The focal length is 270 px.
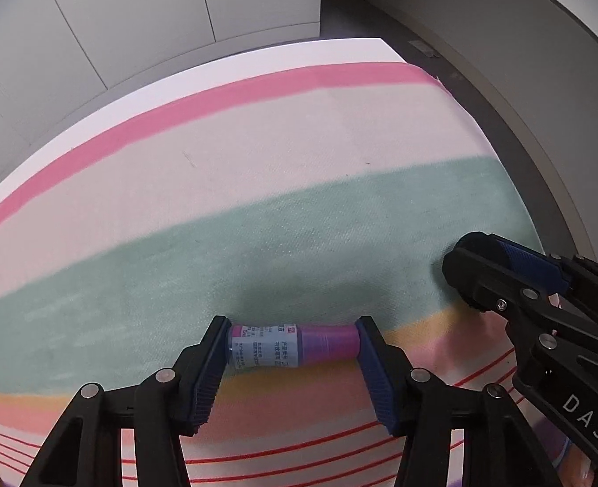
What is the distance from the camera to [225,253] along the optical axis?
0.455ft

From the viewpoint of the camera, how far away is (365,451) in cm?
10.4

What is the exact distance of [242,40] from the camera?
89.5cm

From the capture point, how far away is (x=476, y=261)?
0.352ft

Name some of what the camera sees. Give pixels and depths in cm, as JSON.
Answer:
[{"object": "counter", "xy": [283, 55], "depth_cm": 20.1}, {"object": "striped cloth", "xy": [249, 176], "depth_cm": 15.4}, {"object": "small bottle", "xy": [289, 345], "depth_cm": 10.1}]

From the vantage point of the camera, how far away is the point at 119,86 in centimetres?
81.7

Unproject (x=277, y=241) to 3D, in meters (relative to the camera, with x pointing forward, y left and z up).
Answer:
(0.141, 0.011, 0.001)

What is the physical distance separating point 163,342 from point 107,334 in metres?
0.039

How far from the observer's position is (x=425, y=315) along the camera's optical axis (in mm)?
128

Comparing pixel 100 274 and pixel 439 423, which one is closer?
pixel 439 423

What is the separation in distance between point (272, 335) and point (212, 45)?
1183 mm

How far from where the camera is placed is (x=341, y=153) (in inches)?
6.32

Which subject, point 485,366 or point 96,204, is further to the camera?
point 96,204

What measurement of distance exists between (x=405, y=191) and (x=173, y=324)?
14.9 cm

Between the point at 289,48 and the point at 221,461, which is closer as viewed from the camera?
the point at 221,461

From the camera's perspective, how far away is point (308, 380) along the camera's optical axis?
11.8 cm

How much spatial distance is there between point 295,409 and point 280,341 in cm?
4.3

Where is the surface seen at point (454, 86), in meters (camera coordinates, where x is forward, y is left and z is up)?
(0.868, -0.651, 0.662)
